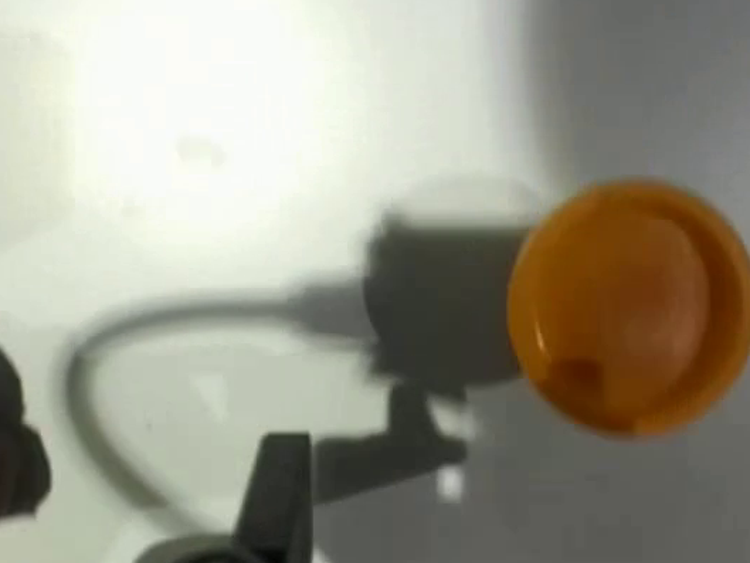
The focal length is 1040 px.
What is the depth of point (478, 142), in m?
0.26
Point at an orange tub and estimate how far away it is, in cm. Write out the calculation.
Position in the image: (631, 309)
Opposite edges: (632, 180), (632, 436)
Apparent size = 436 - 180 = 256 px
Physical size: about 5.2 cm
Depth = focal length * physical size / apparent size = 1040 * 5.2 / 256 = 21.1 cm
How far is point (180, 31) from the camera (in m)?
0.25
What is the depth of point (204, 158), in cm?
25.7
